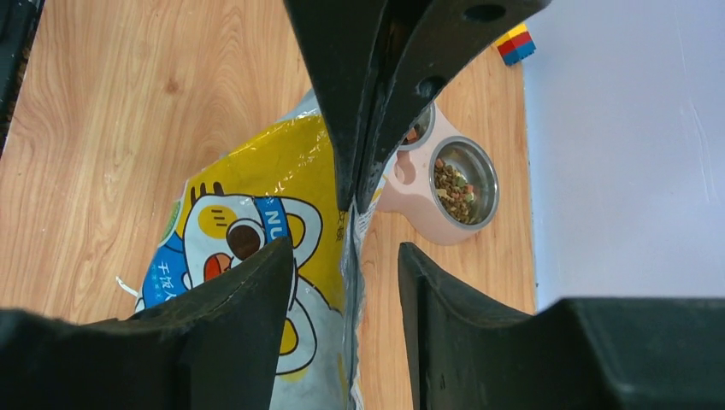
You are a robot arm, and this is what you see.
[request] How should I move, left or right, to get my gripper in line with the bowl seen at <456, 151>?
[reply] Right.
[request] What depth does the camera see the bowl seen at <456, 151> at, in cm? No need to be exact.
[reply] 54 centimetres.
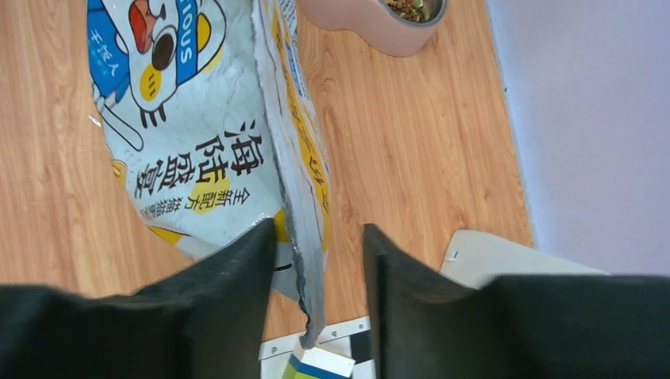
[request] How should I move, left or right, to get my gripper in line with the bag seen at <203, 102>?
[reply] Left.
[request] What depth does the camera see the bag seen at <203, 102> at, in cm? No need to be exact.
[reply] 17 centimetres.
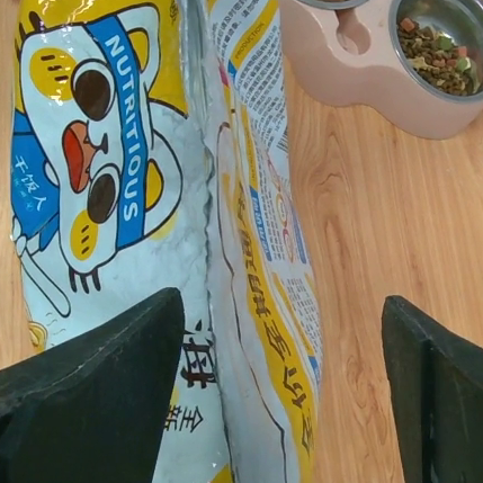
[request] How should I move, left or right, to get my gripper in line with the pink double steel bowl seen at <352, 69>?
[reply] Right.
[request] What depth does the camera see the cat-print bag seen at <107, 162> at, in cm? No need to be exact.
[reply] 21 centimetres.
